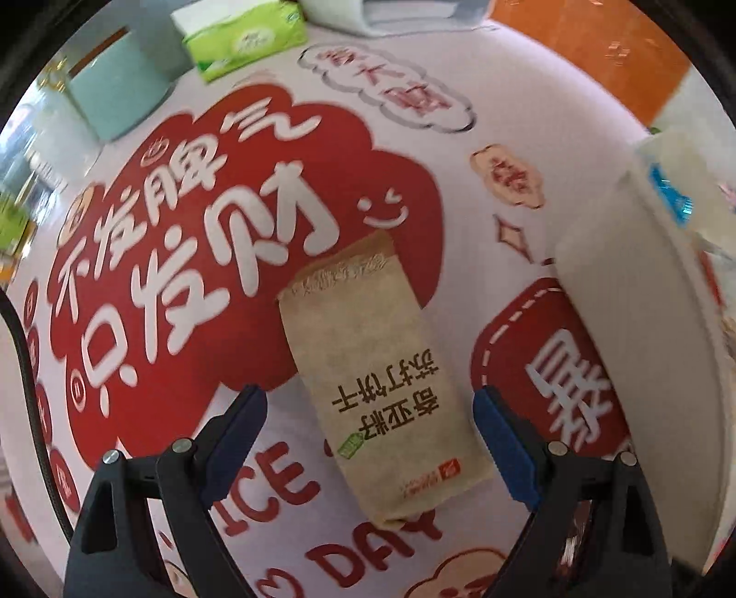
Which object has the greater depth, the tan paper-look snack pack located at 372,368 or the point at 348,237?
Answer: point at 348,237
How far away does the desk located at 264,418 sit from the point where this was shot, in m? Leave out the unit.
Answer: 0.108
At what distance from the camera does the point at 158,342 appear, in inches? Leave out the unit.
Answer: 5.0
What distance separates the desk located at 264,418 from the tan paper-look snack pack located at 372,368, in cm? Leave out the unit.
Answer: 5.0
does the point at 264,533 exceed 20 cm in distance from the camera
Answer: No
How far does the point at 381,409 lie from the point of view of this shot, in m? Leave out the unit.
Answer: 0.106
